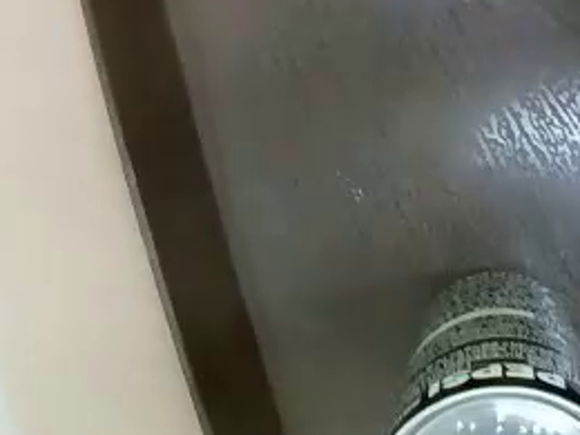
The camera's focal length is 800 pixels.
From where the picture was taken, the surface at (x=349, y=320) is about 26.6 centimeters away.
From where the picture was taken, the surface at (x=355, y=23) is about 25.1 centimeters away.
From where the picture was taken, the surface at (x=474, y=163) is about 25.1 centimeters away.
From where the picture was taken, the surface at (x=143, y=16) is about 25.7 centimeters away.
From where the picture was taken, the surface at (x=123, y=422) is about 29.2 centimeters away.
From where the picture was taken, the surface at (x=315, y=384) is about 27.2 centimeters away.
